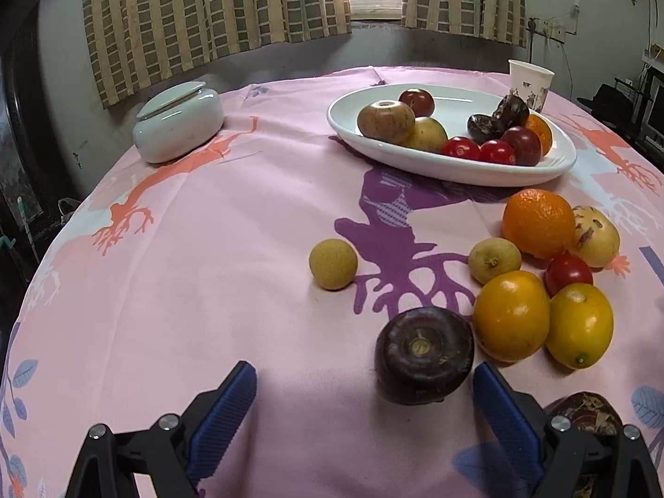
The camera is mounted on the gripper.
Comparing how far the small tan fruit at (333, 264) and the dark purple fruit at (424, 356) are from the camera, the nearer is the dark purple fruit.
Comparing how far the pale striped fruit at (595, 237) and the white oval dish at (526, 173) are from the camera, the nearer is the pale striped fruit.
Comparing how far the cherry tomato at (570, 273) and the pink tabletop at (224, 276) are from the camera, the nearer is the cherry tomato.
